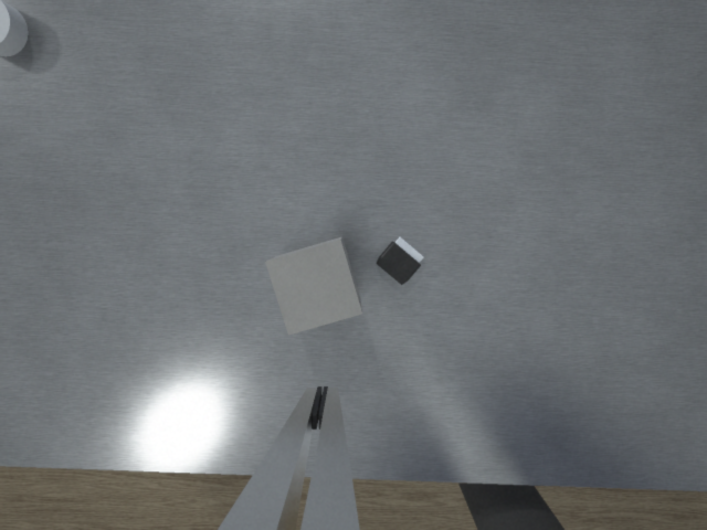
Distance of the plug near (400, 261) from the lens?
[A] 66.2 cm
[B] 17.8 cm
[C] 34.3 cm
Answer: C
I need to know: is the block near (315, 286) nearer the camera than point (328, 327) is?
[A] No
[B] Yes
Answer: B
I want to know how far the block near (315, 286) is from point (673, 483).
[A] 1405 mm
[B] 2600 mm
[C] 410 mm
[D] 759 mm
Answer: C
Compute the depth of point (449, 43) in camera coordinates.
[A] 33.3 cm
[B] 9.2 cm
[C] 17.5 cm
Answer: A
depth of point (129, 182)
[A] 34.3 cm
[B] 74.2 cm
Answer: A
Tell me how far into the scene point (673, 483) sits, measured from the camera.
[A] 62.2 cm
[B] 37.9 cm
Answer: B
